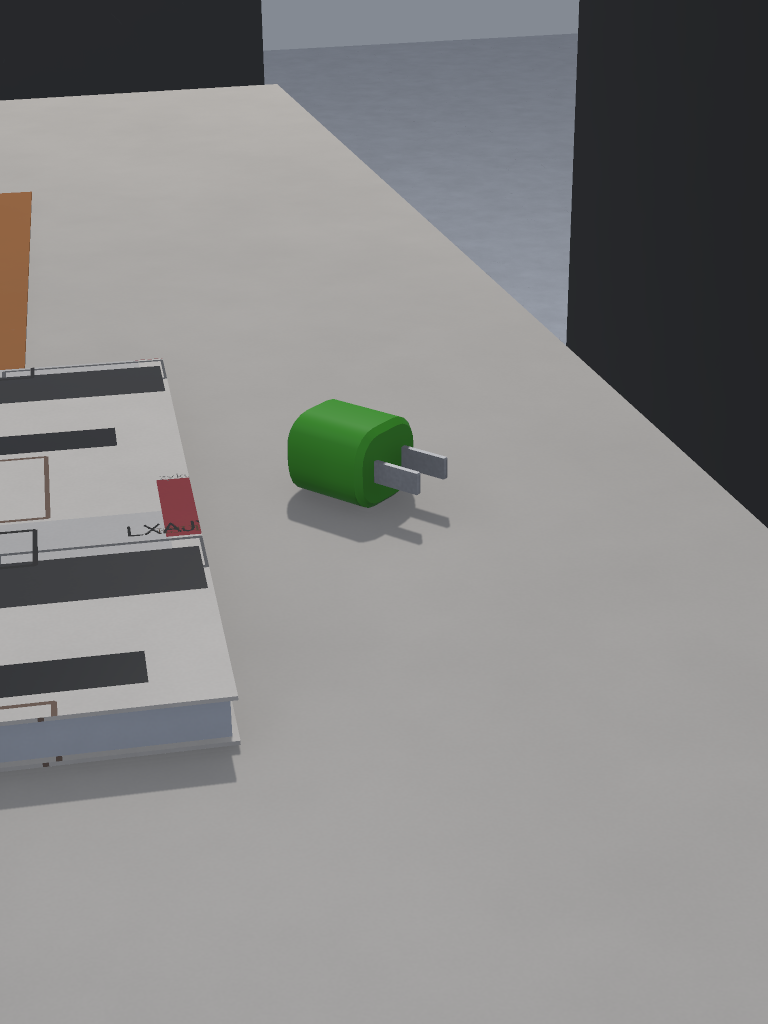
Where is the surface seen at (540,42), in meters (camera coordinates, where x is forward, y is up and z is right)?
(5.164, 1.449, 0.483)

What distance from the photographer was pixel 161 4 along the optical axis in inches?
42.94

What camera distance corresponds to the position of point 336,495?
0.462 metres

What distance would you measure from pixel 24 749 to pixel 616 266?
2.536ft

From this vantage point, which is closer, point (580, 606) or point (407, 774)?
point (407, 774)

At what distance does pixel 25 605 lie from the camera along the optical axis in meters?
0.386

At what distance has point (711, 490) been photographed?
0.473 meters

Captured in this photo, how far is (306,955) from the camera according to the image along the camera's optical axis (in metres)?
0.295

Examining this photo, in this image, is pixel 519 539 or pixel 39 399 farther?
pixel 39 399

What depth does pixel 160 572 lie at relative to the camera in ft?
1.315

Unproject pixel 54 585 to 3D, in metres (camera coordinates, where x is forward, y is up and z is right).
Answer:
(0.395, -0.017, -0.078)

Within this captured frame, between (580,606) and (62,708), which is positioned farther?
(580,606)

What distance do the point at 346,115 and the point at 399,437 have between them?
3.872 meters

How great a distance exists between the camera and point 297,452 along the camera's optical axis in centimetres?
46.3

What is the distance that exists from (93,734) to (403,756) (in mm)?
65

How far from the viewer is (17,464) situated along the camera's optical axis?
1.513 ft

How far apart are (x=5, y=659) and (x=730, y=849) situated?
0.519ft
